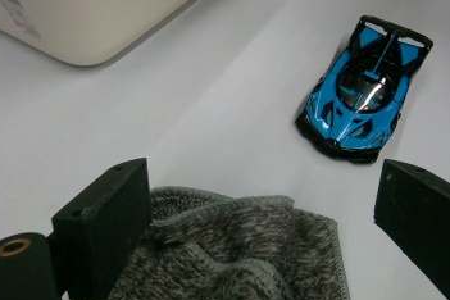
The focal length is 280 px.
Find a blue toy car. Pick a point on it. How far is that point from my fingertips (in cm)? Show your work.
Where the fingertips would meet: at (262, 172), depth ~ 11.4 cm
Blue toy car: at (346, 119), depth ~ 20.7 cm
Forward = object depth - fingertip depth = 20.7 - 11.4 = 9.3 cm
Right of the fingertips ~ 7.1 cm
Down from the fingertips ~ -3.3 cm
Distance = sqrt(forward**2 + right**2 + down**2) = sqrt(9.3**2 + 7.1**2 + (-3.3)**2) = 12.2 cm
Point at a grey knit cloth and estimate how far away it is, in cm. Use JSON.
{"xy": [245, 251], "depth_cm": 13.9}
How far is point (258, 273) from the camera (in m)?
0.121
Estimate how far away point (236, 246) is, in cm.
14.6
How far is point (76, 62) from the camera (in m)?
0.228
